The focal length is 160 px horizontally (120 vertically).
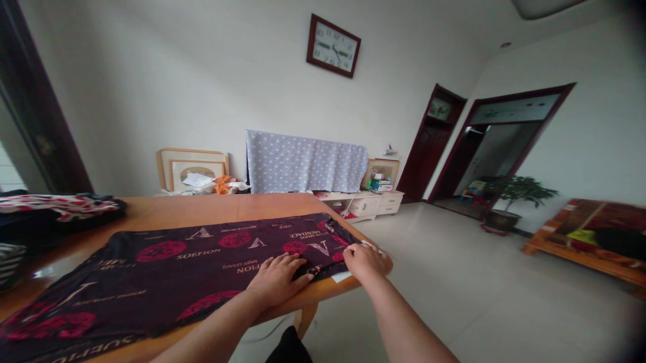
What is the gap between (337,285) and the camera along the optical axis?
1.276 feet

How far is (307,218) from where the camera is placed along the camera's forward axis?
27.92 inches

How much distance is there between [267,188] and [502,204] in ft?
10.834

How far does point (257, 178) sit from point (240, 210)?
817 millimetres

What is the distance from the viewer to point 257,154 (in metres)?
1.388

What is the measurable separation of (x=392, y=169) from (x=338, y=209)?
1336 mm

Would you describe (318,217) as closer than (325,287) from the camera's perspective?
No

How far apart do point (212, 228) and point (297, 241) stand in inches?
12.62

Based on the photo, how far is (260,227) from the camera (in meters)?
0.607

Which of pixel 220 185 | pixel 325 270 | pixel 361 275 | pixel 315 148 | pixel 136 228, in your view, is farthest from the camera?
pixel 315 148

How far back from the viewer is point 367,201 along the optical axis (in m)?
2.043

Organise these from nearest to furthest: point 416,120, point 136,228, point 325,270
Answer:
point 325,270 → point 136,228 → point 416,120

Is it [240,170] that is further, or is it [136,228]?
[240,170]

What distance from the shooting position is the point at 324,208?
87.5 cm

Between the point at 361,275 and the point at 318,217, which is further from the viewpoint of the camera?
the point at 318,217

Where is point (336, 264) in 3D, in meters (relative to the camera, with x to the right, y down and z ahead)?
(0.034, 0.288, 0.446)

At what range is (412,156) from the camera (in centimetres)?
297.1

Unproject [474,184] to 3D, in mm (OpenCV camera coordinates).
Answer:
(3924, -57, 4215)

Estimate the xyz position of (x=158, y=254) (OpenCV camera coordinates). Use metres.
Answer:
(-0.447, 0.246, 0.435)

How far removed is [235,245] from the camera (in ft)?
1.601

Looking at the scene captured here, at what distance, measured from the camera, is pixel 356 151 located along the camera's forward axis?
186.2cm

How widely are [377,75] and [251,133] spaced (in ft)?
5.572

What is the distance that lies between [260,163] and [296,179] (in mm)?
406
